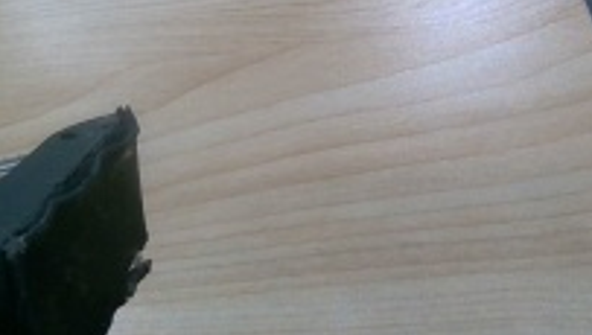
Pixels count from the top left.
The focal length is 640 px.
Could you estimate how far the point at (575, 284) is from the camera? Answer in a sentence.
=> Measured from the camera, the point at (575, 284) is 12.8 cm away.
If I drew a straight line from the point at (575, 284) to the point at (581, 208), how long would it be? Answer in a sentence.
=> The distance from the point at (575, 284) to the point at (581, 208) is 1.9 cm.
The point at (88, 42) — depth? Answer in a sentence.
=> The distance from the camera to the point at (88, 42) is 22.0 cm.
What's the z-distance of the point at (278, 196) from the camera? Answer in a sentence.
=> The range from the camera to the point at (278, 196) is 15.9 cm.
